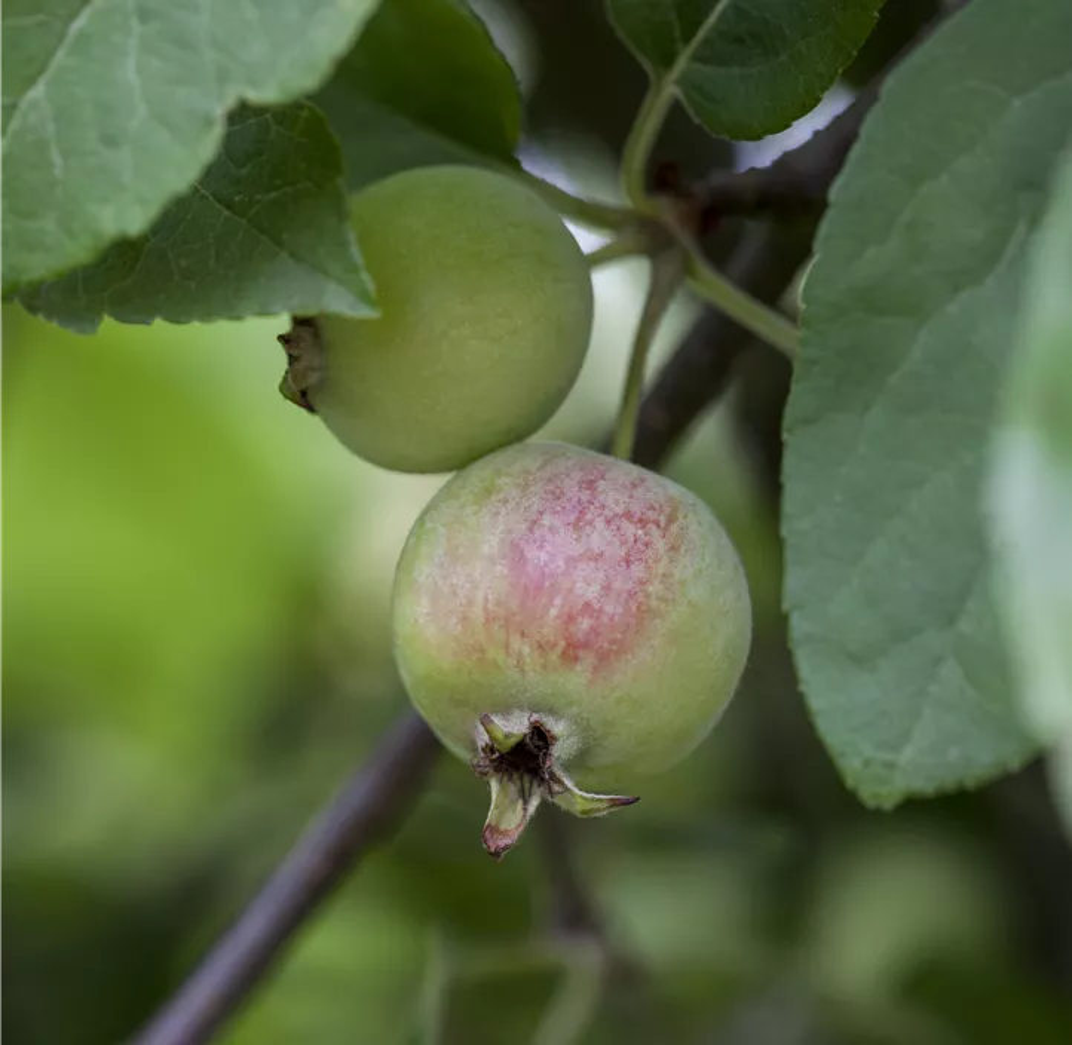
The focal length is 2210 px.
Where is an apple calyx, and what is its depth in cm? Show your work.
Location: (527, 781)
Opposite edges: (478, 745), (602, 815)
Span in the image = sqrt((602 - 478)**2 + (815 - 745)**2) = 142 px
Physical span ~ 1.3 cm
Distance = focal length * physical span / span in the image = 2210 * 1.3 / 142 = 20.2 cm
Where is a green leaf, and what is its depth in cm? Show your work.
Location: (233, 239)
Opposite edges: (52, 319), (340, 186)
Span in the image = sqrt((340 - 52)**2 + (319 - 186)**2) = 317 px
Physical span ~ 2.7 cm
Distance = focal length * physical span / span in the image = 2210 * 2.7 / 317 = 18.8 cm
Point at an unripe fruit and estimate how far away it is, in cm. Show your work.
Location: (566, 625)
Opposite edges: (501, 854), (575, 447)
Span in the image = sqrt((575 - 501)**2 + (854 - 447)**2) = 414 px
Physical span ~ 3.6 cm
Distance = focal length * physical span / span in the image = 2210 * 3.6 / 414 = 19.2 cm
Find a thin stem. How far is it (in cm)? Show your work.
Location: (643, 345)
Opposite edges: (616, 456), (671, 250)
Span in the image = sqrt((671 - 616)**2 + (456 - 250)**2) = 213 px
Physical span ~ 2.2 cm
Distance = focal length * physical span / span in the image = 2210 * 2.2 / 213 = 22.8 cm
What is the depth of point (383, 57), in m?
0.232
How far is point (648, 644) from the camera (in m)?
0.192
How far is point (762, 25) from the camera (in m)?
0.210
